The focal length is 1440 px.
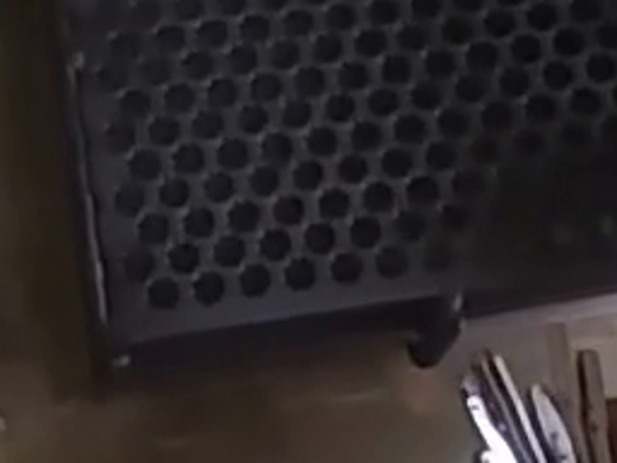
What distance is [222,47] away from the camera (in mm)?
388

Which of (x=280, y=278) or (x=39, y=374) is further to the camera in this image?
(x=39, y=374)

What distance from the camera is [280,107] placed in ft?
1.261

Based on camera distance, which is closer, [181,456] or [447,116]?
[447,116]

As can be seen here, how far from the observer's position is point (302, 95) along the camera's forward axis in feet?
1.267

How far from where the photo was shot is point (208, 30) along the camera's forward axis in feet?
1.277

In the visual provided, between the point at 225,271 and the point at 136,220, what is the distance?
0.027 m

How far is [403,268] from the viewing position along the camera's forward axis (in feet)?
1.222

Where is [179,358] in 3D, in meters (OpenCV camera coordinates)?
(-0.038, 0.037, 0.424)

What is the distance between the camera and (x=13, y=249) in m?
0.439

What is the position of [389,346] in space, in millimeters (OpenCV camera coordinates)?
(23, 33, 428)

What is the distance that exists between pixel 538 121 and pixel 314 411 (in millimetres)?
110

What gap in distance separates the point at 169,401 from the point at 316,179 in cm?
9.0

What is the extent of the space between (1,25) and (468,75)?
15.8cm

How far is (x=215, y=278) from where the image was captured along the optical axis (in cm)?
36.8

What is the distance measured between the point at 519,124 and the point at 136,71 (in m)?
0.103

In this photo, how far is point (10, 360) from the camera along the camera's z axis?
42.9 centimetres

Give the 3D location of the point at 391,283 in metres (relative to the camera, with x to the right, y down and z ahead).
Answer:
(0.021, 0.013, 0.372)

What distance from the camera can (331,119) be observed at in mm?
385

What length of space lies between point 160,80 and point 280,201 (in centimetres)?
4.7

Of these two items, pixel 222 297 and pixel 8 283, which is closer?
pixel 222 297
